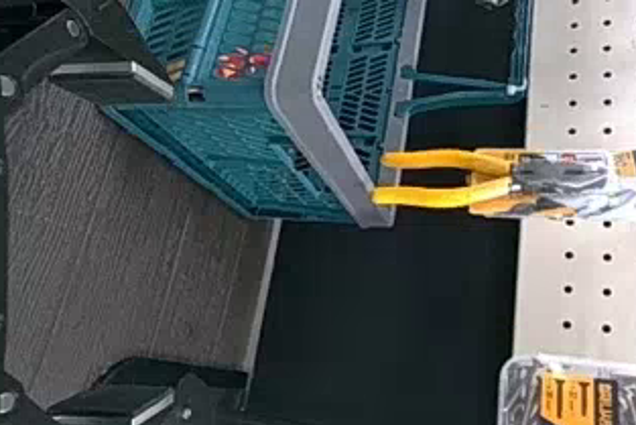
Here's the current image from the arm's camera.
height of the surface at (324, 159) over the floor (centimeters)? 13.4 cm
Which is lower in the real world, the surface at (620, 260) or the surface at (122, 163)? The surface at (122, 163)
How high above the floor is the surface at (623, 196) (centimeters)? 32.2 cm
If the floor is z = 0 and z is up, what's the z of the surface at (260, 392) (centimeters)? 1.6 cm
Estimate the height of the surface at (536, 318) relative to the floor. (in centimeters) 27.8 cm
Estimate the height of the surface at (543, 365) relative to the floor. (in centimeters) 27.8 cm
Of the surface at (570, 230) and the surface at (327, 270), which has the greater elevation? The surface at (570, 230)
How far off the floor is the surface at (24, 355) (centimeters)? 0.0 cm
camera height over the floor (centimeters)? 25.5 cm
